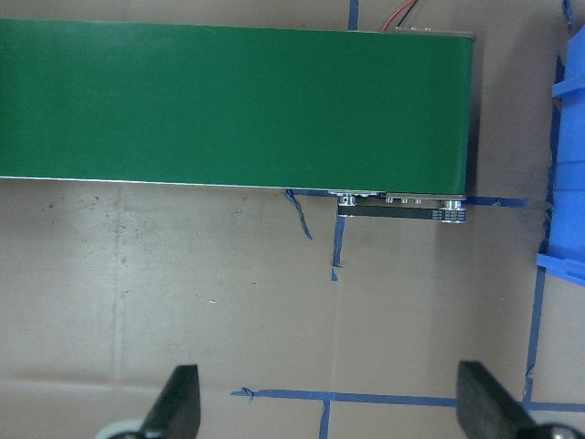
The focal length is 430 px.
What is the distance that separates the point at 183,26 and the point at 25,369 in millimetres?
426

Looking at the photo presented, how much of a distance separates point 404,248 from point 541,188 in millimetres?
171

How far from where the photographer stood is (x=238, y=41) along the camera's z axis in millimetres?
404

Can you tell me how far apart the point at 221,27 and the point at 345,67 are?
0.12 m

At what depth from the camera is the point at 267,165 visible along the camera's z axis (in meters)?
0.41

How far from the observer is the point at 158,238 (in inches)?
19.14

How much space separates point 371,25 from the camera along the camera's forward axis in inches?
18.60

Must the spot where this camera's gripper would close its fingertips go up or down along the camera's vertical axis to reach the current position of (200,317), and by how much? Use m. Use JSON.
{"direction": "down", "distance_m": 0.056}

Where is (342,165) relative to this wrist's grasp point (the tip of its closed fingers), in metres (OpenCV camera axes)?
(0.035, -0.109, 0.251)

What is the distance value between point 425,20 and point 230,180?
284mm

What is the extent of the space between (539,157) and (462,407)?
0.43m

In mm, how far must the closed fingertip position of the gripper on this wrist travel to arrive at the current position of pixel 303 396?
371

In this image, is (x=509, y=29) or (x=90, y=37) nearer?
(x=90, y=37)

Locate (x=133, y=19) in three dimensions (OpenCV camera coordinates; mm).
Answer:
(-178, -222, 470)

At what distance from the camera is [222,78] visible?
16.01 inches

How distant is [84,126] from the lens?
40.8 cm

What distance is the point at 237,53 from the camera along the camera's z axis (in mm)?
405

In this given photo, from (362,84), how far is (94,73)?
257mm

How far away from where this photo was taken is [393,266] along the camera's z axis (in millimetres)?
490

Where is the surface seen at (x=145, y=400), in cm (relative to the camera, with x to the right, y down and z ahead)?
(-17.4, 21.2, 49.8)

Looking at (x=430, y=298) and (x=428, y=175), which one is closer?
(x=428, y=175)

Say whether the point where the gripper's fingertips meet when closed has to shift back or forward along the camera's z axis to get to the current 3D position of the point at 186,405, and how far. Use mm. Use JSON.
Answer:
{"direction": "back", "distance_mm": 31}

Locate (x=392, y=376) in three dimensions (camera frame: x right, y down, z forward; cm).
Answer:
(11.5, 18.4, 49.9)

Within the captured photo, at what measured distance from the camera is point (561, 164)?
0.47m

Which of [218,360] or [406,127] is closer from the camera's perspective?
[406,127]
